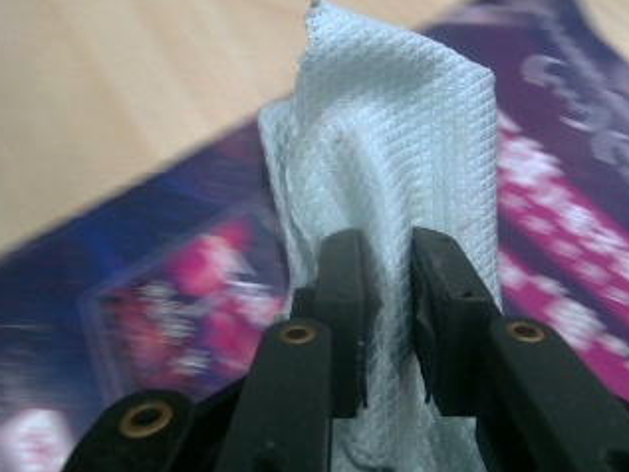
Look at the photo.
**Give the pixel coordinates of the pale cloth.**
391,147

